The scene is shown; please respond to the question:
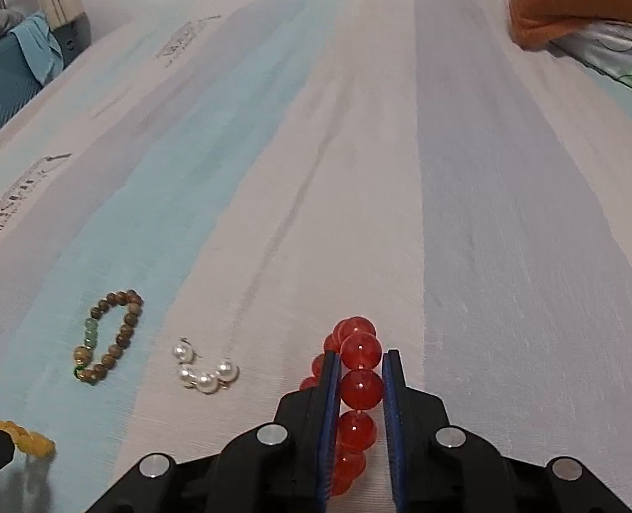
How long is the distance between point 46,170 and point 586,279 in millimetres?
636

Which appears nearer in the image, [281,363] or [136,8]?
[281,363]

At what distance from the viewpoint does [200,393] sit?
0.596ft

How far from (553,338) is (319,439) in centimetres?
15.9

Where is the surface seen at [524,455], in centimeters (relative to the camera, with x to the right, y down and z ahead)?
(9.1, 9.0, 13.4)

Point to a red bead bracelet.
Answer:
(358, 386)

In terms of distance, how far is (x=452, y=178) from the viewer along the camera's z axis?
280 millimetres

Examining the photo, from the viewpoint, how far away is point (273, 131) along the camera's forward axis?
1.243ft

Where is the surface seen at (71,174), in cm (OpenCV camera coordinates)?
(-31.8, -10.7, 40.9)

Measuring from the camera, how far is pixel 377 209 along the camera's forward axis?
263 millimetres

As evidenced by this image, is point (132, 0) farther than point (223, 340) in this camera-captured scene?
Yes

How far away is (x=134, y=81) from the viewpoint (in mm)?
646

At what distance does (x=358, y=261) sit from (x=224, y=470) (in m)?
0.177

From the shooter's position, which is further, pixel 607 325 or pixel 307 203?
pixel 307 203

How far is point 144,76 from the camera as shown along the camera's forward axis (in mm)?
654

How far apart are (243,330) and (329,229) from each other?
0.301ft

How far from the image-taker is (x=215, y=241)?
26.4 cm

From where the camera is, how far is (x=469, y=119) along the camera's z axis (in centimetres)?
35.3

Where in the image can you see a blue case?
(7, 78)
